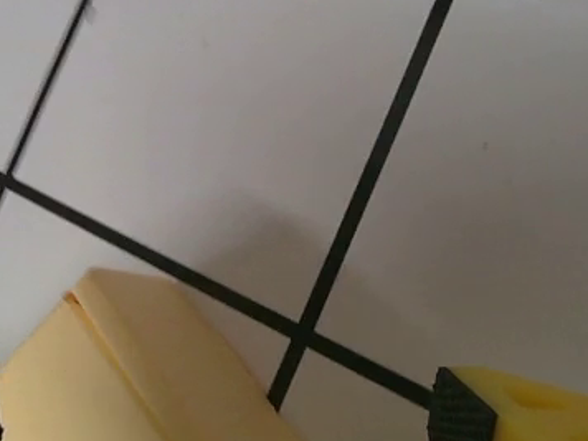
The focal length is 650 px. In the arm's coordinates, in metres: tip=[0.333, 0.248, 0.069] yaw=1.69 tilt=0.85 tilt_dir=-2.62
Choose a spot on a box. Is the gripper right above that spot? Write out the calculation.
Box: pixel (167, 440)
Going straight down, the gripper lands at: (319, 390)
Offset right in the picture: about -0.016 m
Offset up in the picture: about -0.006 m
Picture right, in the arm's axes = (cos(yaw), sin(yaw)) = (cos(1.69), sin(1.69)) = (-0.119, 0.993)
Picture up, in the arm's axes = (-sin(yaw), cos(yaw)) = (-0.993, -0.119)
Move = offset right * picture right + offset up * picture up = -0.016 * (-0.119, 0.993) + (-0.006) * (-0.993, -0.119) = (0.008, -0.015) m
Goal = tip + move = (0.333, 0.248) + (0.008, -0.015) = (0.341, 0.233) m
Distance to move = sqrt(0.008^2 + (-0.015)^2) = 0.017 m
Lined up (within 0.02 m)? 0.017 < 0.02, so yes
